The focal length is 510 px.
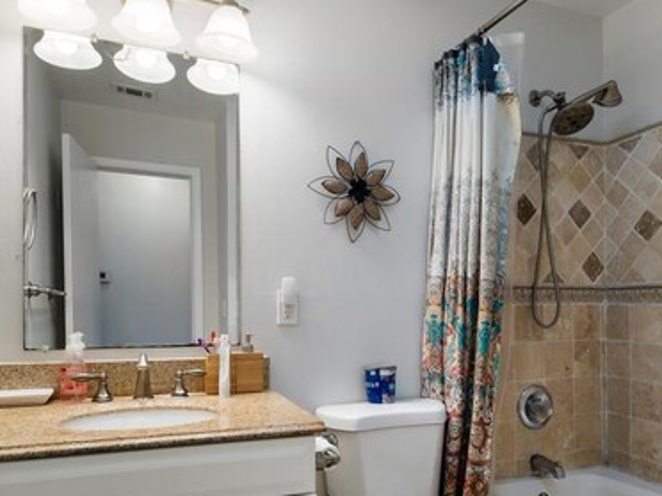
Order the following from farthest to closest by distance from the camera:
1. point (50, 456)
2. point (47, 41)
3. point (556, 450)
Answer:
point (556, 450) > point (47, 41) > point (50, 456)

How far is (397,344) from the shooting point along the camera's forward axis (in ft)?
6.29

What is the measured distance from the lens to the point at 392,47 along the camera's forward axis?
2014 mm

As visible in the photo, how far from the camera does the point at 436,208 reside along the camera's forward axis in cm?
191

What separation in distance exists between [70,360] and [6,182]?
0.57 metres

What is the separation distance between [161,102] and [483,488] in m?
1.67

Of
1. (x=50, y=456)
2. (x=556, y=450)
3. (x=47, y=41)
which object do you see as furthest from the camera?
(x=556, y=450)

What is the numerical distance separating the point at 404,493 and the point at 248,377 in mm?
642

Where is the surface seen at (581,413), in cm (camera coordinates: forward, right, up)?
(219, 110, -73)

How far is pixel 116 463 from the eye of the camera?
1050 mm

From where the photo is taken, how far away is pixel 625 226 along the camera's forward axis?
7.29 ft

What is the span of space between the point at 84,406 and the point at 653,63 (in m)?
2.51

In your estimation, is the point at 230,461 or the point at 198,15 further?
the point at 198,15

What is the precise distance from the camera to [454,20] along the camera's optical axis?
2131 mm

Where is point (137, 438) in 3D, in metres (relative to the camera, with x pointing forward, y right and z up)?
(1.08, -0.41, -0.41)

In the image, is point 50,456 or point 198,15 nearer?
point 50,456

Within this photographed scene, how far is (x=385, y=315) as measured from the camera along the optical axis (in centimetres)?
191

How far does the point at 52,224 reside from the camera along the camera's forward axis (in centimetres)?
162

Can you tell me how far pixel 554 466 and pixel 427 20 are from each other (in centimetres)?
185

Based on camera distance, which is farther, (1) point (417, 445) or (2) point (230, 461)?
(1) point (417, 445)

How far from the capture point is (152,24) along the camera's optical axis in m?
1.62

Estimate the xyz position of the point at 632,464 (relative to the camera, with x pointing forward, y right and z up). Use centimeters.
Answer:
(209, 128, -92)

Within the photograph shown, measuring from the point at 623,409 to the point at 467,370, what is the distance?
0.93 metres
